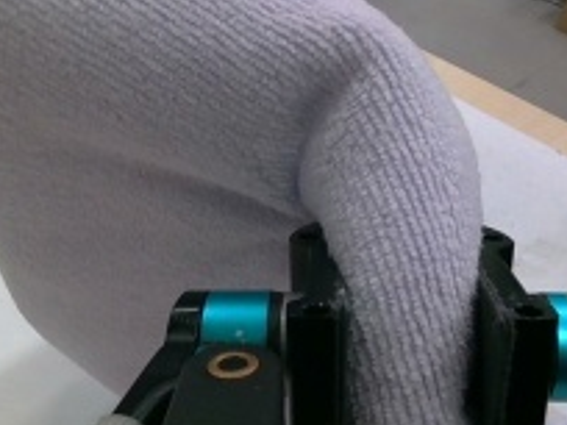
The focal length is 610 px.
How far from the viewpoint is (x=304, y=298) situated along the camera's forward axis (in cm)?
7.8

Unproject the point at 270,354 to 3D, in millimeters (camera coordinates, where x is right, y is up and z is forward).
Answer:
(-1, -17, 74)

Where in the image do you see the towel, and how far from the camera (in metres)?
(162, 145), 0.095 metres

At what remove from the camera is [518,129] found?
0.512m

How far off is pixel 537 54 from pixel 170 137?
8.492 feet

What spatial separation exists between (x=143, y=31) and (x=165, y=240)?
39 millimetres

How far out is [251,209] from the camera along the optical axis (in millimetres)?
100

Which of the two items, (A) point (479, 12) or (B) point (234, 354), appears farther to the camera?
(A) point (479, 12)

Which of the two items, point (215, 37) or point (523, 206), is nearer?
point (215, 37)

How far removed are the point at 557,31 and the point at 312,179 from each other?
2.906 m

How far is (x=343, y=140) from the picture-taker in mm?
86

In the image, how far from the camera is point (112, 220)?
0.378ft

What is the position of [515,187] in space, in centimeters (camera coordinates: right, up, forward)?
(16.8, 1.8, 42.5)

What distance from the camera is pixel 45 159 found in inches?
4.25

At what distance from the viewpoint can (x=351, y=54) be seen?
86mm

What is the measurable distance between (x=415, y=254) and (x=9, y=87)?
68mm

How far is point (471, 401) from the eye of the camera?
0.080 meters

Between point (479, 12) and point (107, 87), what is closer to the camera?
point (107, 87)
